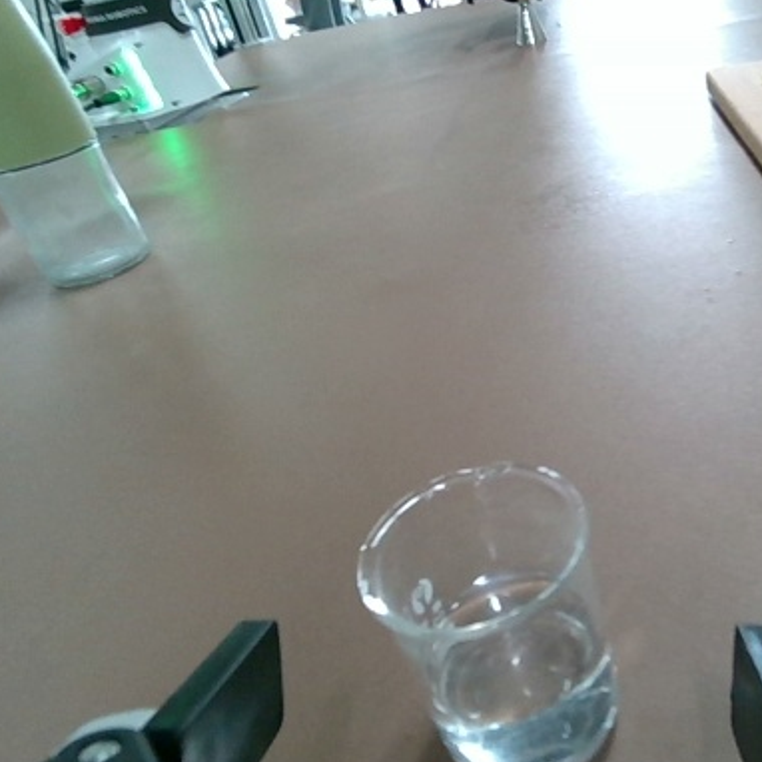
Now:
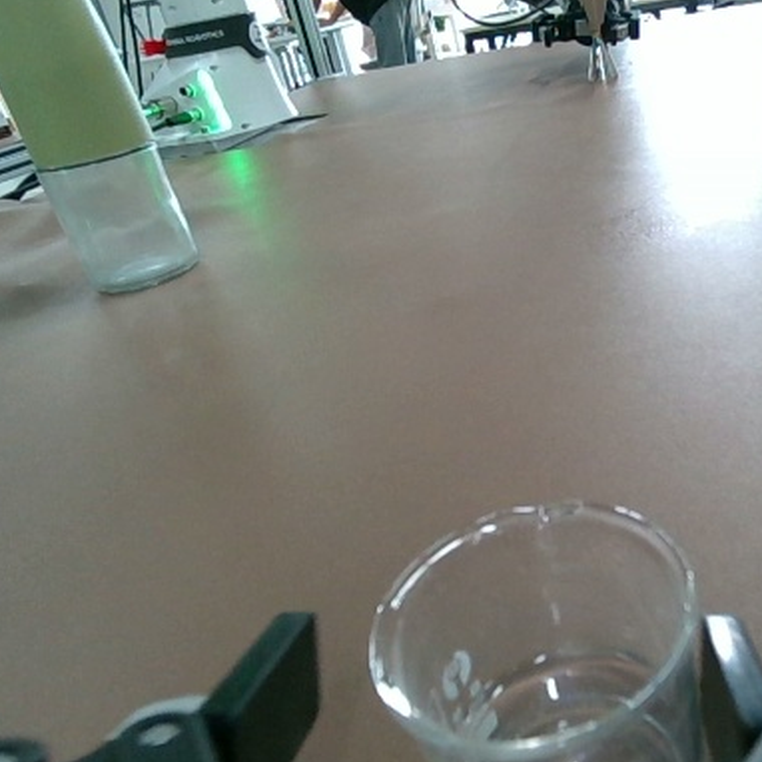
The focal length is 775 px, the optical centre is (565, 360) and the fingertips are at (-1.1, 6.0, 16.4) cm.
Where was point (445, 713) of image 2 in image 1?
[415, 621]
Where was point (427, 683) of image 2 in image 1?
[401, 601]
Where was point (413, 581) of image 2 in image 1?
[385, 529]
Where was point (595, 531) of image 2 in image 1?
[519, 484]
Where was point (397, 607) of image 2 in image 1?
[376, 547]
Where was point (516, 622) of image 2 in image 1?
[463, 557]
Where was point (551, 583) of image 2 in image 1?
[487, 526]
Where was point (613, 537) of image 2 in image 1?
[532, 488]
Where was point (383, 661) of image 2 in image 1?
[368, 581]
